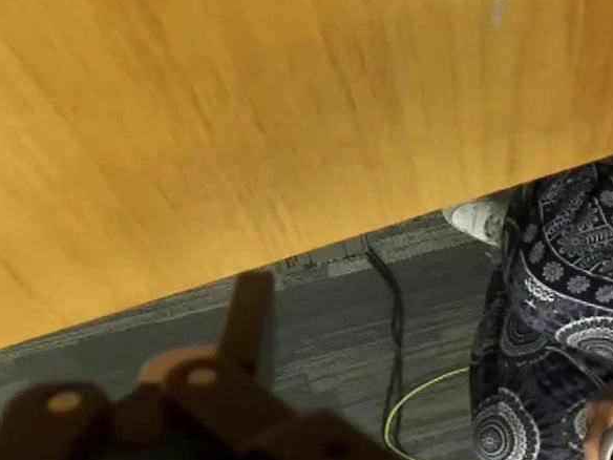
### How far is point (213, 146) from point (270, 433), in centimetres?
approx. 19.9 cm

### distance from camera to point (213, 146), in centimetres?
approx. 28.4 cm

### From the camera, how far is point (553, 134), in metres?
approx. 0.303 m

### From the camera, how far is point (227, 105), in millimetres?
approx. 274 mm

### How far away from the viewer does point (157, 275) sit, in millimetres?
approx. 321 mm

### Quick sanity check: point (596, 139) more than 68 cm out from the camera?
no

